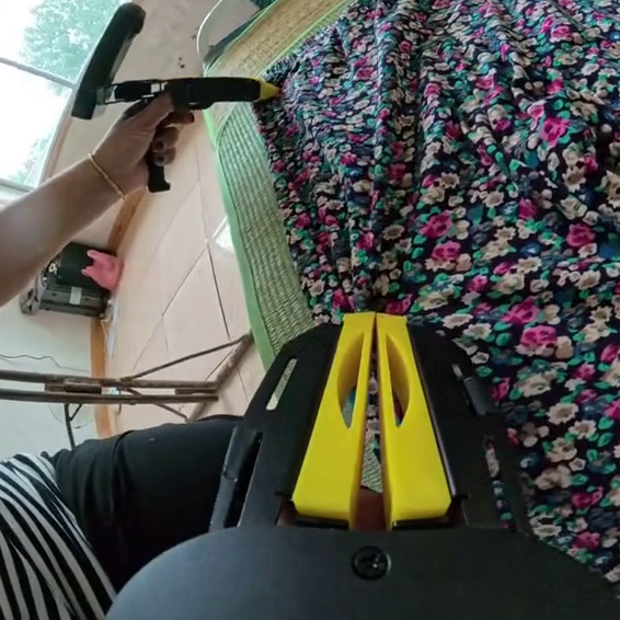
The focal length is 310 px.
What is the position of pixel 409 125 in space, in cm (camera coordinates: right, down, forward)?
(5.6, -11.4, 16.3)

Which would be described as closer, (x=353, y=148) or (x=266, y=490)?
(x=266, y=490)

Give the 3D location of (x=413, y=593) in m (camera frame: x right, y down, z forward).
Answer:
(0.014, 0.046, 0.035)

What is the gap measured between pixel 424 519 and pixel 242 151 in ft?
1.001

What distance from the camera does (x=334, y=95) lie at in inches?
8.21

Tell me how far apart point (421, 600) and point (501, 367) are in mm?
102

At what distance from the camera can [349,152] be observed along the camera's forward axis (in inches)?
6.96

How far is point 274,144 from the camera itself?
0.239 metres

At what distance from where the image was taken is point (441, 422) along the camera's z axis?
0.228 ft

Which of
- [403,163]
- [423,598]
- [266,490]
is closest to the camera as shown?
[423,598]

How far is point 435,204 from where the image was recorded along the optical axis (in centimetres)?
14.6

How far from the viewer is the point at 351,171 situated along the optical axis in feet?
0.566

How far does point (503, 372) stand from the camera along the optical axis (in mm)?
108

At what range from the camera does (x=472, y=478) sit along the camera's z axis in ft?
0.184

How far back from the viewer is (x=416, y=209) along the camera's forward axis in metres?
0.152

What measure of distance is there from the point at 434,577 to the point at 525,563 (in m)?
0.018

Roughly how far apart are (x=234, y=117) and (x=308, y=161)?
0.535ft

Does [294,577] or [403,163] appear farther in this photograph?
[403,163]

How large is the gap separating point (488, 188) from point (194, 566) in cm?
17.6

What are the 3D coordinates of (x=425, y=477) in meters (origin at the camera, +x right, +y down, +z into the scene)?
(0.025, 0.037, 0.059)

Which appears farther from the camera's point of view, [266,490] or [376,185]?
[376,185]

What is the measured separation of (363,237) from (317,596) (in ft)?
0.524

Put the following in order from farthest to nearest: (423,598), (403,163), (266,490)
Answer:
(403,163), (266,490), (423,598)
